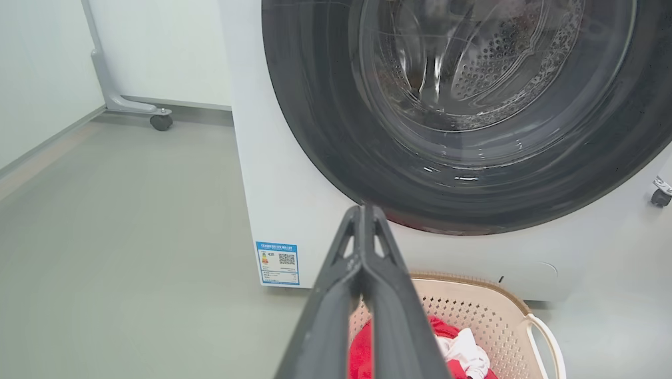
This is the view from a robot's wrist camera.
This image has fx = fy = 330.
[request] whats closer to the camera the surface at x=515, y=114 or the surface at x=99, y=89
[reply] the surface at x=515, y=114
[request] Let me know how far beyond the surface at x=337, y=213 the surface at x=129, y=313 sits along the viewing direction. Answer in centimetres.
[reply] roughly 8 cm
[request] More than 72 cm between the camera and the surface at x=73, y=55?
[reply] yes
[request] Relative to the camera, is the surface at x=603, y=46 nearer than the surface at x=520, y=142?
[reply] yes
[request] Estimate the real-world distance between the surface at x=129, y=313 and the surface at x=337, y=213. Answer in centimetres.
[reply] roughly 43 cm
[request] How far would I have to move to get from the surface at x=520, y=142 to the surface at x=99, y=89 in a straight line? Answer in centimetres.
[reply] roughly 133 cm
